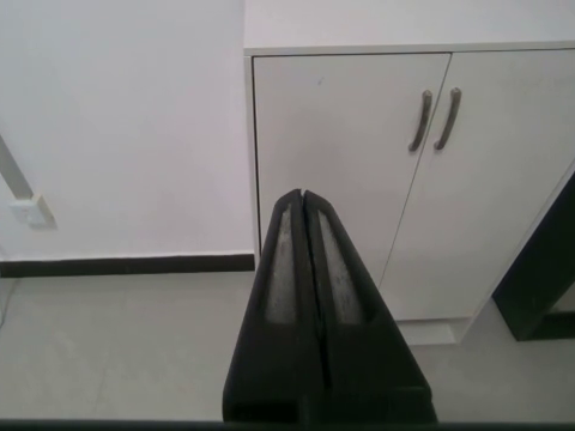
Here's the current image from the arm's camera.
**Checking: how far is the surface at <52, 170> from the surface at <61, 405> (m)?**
0.547 meters

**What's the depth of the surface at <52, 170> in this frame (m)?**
0.876 meters

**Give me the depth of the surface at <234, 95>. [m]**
0.779 meters

